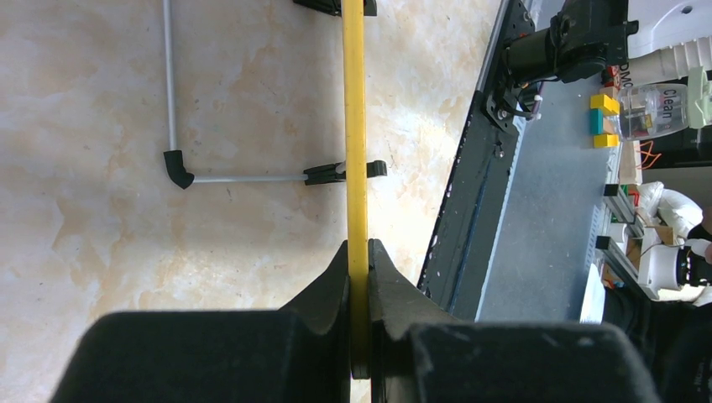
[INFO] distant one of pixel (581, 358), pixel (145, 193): pixel (145, 193)
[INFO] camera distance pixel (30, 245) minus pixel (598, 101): -55.3 cm
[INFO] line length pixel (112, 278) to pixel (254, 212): 9.8 cm
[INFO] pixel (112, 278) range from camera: 21.6 cm
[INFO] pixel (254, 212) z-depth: 27.4 cm
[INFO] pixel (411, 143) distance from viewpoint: 39.0 cm
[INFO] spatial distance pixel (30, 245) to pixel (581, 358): 25.4 cm
